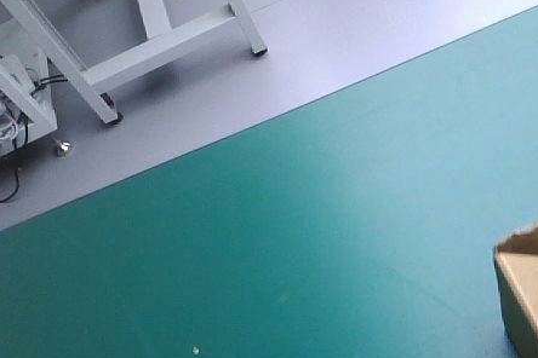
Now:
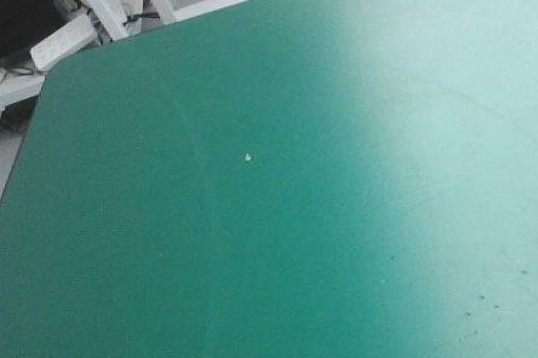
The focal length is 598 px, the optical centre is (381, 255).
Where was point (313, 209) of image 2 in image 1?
out of view
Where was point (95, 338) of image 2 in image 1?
out of view
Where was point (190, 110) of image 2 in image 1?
[132, 296]
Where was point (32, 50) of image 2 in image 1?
out of view
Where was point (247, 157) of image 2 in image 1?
[195, 350]
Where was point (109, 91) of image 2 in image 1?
[47, 275]
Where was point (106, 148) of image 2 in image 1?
[54, 347]
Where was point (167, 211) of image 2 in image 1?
out of view
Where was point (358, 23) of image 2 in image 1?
[280, 183]
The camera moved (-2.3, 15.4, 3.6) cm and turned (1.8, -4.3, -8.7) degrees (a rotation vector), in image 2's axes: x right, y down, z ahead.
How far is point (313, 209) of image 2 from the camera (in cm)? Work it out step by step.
Same point in image 1: out of view, so can't triangulate
Depth by eye ≈ 42.6 cm
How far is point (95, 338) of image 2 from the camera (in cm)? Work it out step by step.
Same point in image 1: out of view, so can't triangulate
Depth by eye ≈ 39.8 cm
